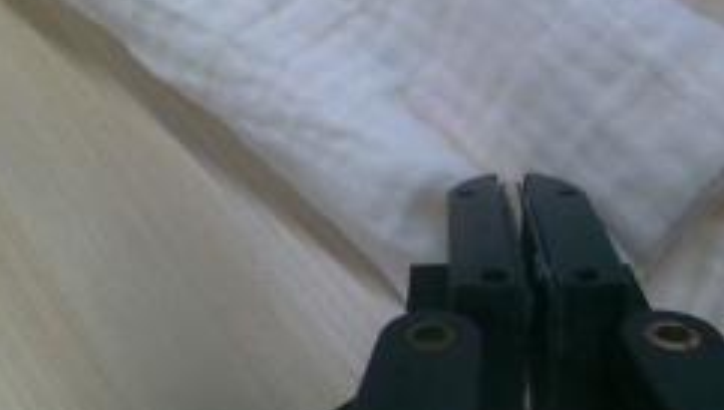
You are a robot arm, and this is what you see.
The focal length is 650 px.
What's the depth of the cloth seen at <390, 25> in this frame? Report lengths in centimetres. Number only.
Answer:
13.1
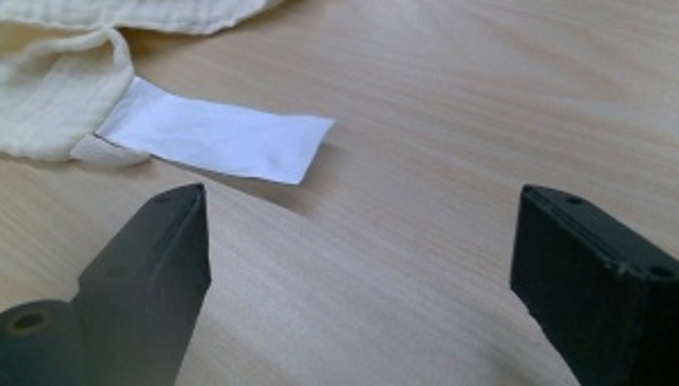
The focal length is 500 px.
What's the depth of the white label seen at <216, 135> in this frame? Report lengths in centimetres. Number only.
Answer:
18.0
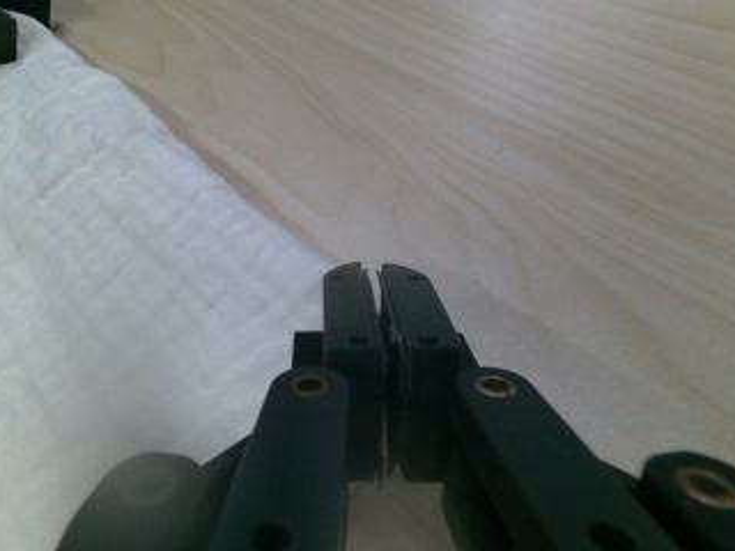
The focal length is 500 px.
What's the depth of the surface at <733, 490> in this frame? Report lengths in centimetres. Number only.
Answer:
5.6
